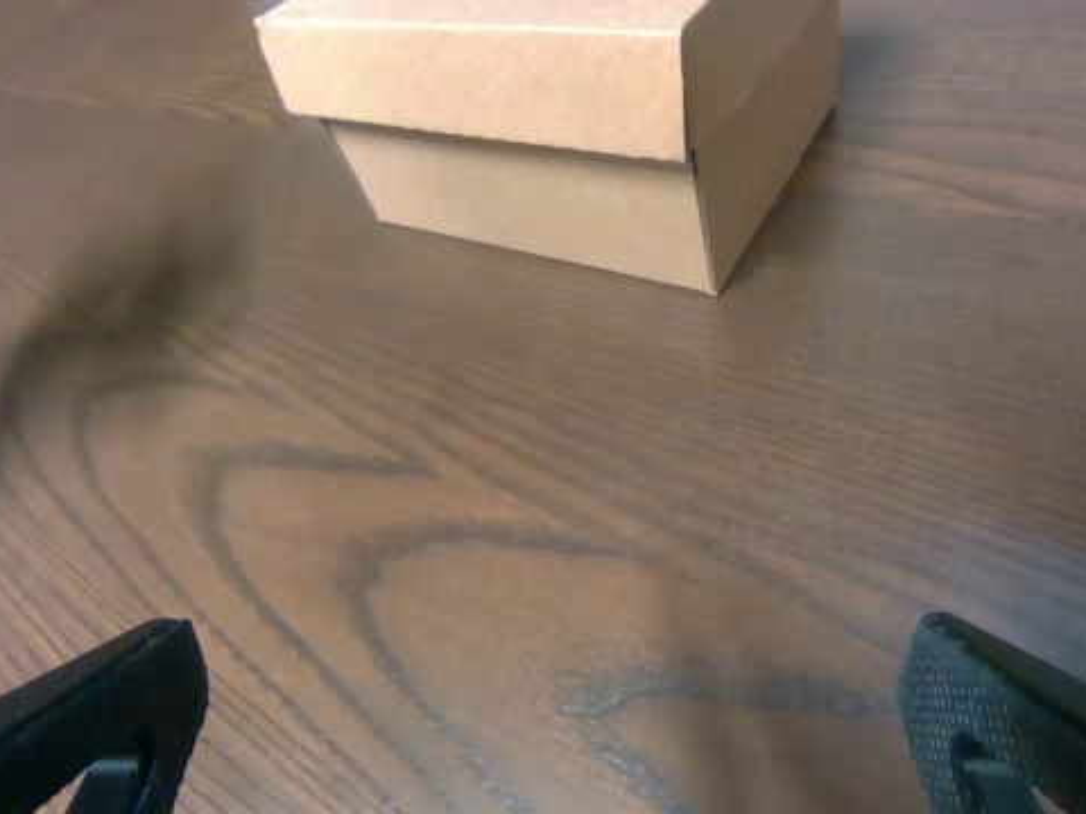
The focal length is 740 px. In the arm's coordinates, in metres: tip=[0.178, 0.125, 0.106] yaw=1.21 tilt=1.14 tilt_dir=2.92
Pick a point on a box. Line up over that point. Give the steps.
Box: at (582, 132)
Spot straight below the gripper: below the picture
Gap right in the picture ≈ -0.001 m
Gap up in the picture ≈ 0.193 m
Picture right, in the arm's axes = (cos(yaw), sin(yaw)) = (cos(1.21), sin(1.21)) = (0.353, 0.936)
Picture up, in the arm's axes = (-sin(yaw), cos(yaw)) = (-0.936, 0.353)
Move = gap right * picture right + gap up * picture up = -0.001 * (0.353, 0.936) + 0.193 * (-0.936, 0.353) = (-0.181, 0.067) m
New position = tip + move = (0.178, 0.125) + (-0.181, 0.067) = (-0.003, 0.192) m
Length of the move = sqrt((-0.181)^2 + 0.067^2) = 0.193 m
Lined up to begin with (within 0.02 m)? 0.193 >= 0.02, so no
